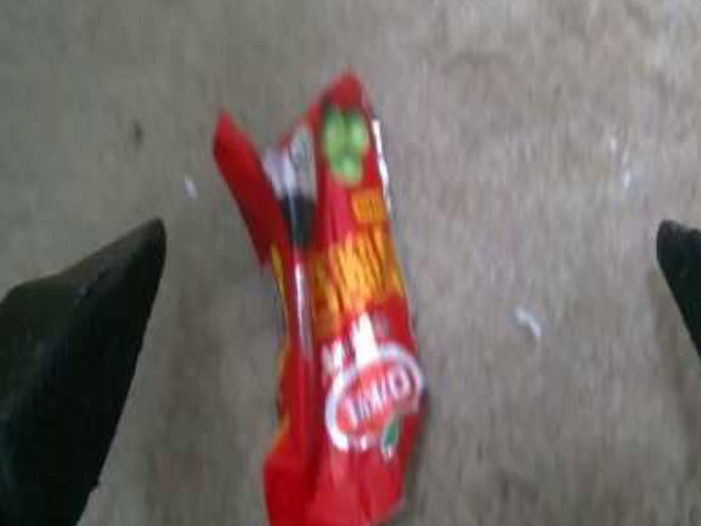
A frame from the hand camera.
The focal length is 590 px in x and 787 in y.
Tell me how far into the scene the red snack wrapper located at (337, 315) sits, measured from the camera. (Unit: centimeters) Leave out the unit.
12.5
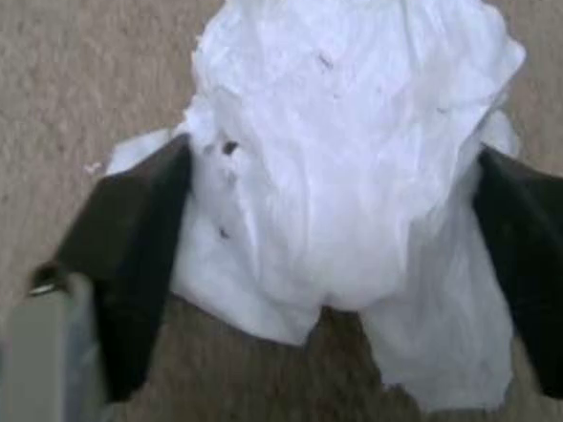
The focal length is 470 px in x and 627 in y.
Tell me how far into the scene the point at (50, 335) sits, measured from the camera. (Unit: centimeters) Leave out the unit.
7.8
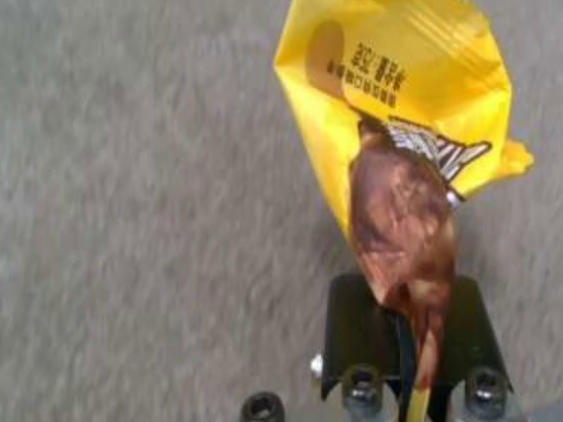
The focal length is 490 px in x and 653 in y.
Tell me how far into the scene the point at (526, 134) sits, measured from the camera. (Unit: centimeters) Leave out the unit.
17.6
